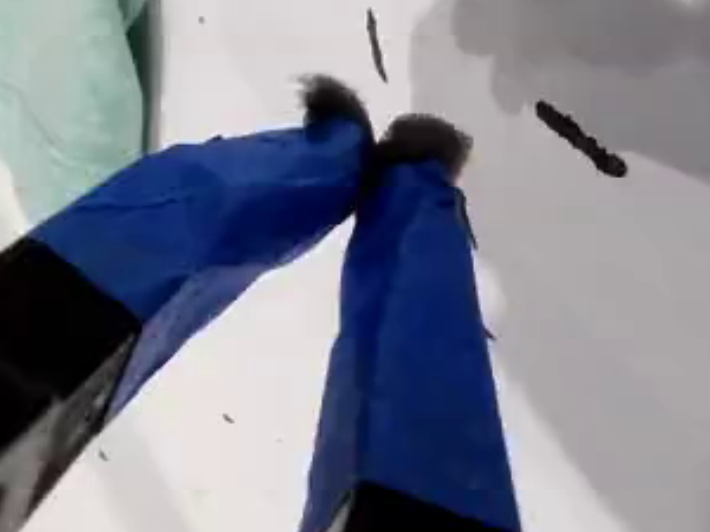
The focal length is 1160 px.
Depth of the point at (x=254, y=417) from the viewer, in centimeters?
About 25.6 centimeters from the camera.
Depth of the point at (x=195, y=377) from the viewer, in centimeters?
About 27.3 centimeters from the camera.
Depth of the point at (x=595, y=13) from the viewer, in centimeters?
About 15.3 centimeters from the camera.
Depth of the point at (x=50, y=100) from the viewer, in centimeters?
About 28.1 centimeters from the camera.
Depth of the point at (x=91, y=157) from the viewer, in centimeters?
About 27.8 centimeters from the camera.
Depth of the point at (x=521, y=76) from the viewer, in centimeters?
About 16.7 centimeters from the camera.
